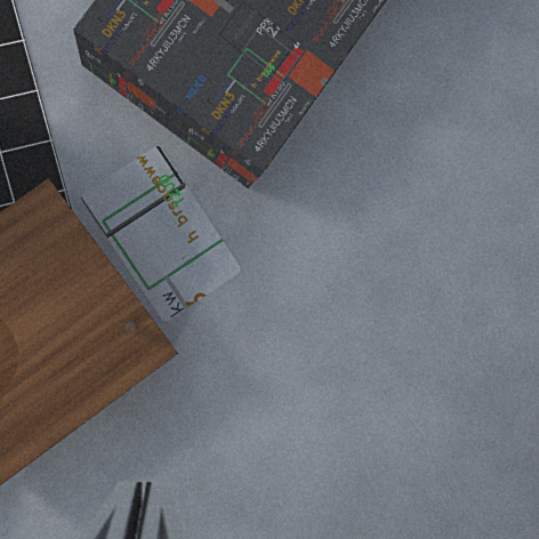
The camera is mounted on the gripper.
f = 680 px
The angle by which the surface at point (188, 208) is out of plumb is 90 degrees.
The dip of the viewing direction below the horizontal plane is 79 degrees.
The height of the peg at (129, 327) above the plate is 3.3 cm.
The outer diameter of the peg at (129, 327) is 0.5 cm.
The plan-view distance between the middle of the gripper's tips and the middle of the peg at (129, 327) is 2.6 cm.
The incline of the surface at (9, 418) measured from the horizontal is 0 degrees.
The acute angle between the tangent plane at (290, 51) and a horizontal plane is 0 degrees.
